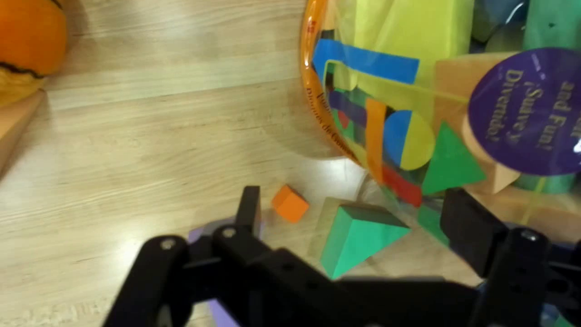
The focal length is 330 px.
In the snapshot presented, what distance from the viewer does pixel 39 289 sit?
31.7 cm

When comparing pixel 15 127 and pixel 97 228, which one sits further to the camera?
pixel 97 228

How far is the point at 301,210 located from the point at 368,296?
245 millimetres

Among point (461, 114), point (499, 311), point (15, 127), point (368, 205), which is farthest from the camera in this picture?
point (368, 205)

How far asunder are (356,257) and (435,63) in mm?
238

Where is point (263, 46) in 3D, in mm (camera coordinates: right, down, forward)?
(-25, -107, 301)

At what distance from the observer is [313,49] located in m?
0.280

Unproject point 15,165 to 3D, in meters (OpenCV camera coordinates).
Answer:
(-0.233, 0.002, 0.282)

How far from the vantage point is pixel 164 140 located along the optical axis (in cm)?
30.5

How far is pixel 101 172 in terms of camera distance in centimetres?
30.0

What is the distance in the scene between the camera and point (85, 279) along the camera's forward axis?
1.067 ft

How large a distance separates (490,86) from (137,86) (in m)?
0.263

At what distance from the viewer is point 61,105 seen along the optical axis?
277 mm

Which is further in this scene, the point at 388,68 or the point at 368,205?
the point at 368,205

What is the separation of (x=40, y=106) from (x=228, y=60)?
0.521ft

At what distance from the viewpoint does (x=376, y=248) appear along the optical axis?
359mm

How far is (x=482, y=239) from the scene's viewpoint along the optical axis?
0.127 meters

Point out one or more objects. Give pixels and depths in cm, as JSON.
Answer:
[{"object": "green wedge", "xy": [363, 236], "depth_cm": 35.0}]
